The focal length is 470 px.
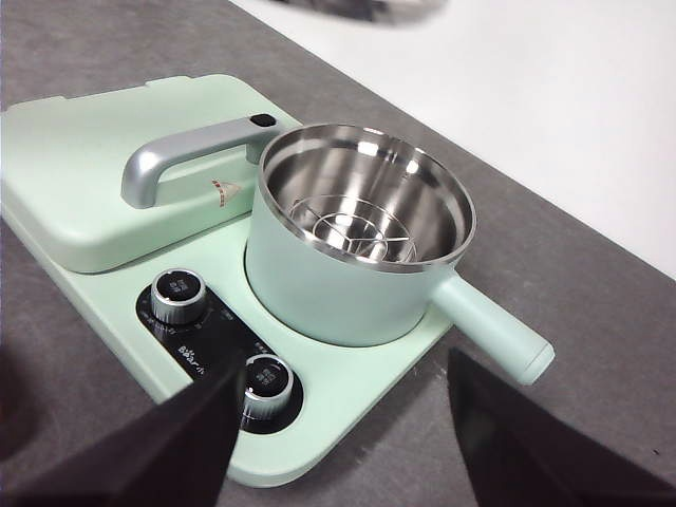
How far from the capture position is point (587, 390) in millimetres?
445

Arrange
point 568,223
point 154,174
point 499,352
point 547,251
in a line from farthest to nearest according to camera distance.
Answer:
point 568,223 → point 547,251 → point 154,174 → point 499,352

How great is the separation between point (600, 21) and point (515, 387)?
453 millimetres

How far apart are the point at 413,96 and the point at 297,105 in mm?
198

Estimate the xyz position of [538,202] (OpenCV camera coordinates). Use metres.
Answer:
(0.272, -0.070, 0.678)

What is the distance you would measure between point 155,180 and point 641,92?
0.565m

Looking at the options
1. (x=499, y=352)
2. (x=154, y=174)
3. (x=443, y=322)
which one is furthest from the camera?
(x=443, y=322)

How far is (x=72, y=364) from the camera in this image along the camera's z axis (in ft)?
1.090

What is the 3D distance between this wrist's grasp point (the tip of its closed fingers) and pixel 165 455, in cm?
5.5

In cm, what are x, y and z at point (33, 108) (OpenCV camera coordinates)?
(-25.1, -11.5, 38.3)

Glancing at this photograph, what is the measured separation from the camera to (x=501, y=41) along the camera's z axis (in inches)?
25.82

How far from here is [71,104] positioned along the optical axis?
15.87 inches

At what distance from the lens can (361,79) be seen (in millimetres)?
820

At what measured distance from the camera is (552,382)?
439 mm

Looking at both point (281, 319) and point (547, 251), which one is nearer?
point (281, 319)

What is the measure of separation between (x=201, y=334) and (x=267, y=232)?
0.260 feet

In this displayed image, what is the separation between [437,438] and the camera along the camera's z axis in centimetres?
36.7

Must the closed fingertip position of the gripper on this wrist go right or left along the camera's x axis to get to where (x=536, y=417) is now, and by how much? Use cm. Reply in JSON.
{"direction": "right", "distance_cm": 3.3}

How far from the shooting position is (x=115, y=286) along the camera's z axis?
32.0 cm

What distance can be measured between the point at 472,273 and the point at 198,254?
11.83 inches

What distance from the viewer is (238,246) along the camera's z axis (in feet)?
1.239

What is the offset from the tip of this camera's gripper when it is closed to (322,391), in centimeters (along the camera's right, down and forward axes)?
(-1.6, 6.0, 18.3)

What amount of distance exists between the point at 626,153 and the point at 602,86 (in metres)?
0.091

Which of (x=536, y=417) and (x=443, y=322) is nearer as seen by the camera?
(x=536, y=417)

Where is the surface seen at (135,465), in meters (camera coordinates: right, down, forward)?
(-0.032, 0.033, 0.073)

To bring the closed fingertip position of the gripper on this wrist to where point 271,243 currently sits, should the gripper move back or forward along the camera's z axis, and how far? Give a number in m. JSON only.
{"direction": "forward", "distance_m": 0.183}

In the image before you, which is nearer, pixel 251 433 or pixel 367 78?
pixel 251 433
